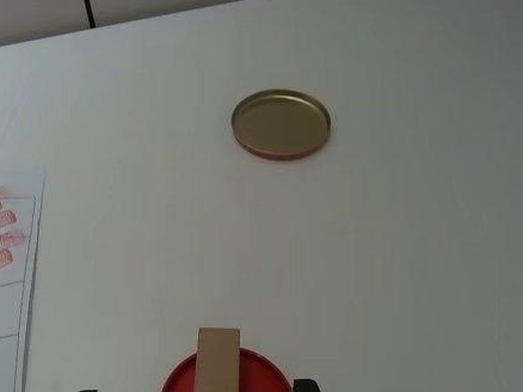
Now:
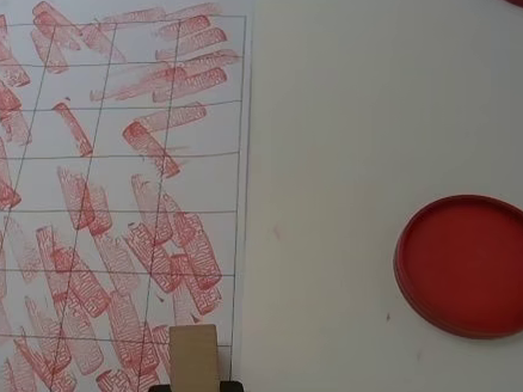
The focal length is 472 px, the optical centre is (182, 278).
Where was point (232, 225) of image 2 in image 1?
out of view
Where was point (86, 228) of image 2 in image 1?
out of view
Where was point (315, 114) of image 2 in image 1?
[92, 287]
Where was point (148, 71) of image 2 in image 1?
out of view
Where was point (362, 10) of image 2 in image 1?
[136, 184]
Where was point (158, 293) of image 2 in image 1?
out of view
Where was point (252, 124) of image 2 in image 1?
[35, 303]
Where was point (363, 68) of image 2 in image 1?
[136, 239]
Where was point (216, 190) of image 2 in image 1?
out of view
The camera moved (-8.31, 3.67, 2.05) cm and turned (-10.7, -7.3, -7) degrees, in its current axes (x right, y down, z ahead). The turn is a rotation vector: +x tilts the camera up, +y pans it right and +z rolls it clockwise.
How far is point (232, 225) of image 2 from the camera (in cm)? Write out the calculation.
Match in image 1: out of view, so can't triangulate
Depth ≈ 22.6 cm
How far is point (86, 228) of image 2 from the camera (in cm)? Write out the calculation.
Match in image 1: out of view, so can't triangulate
Depth ≈ 23.5 cm
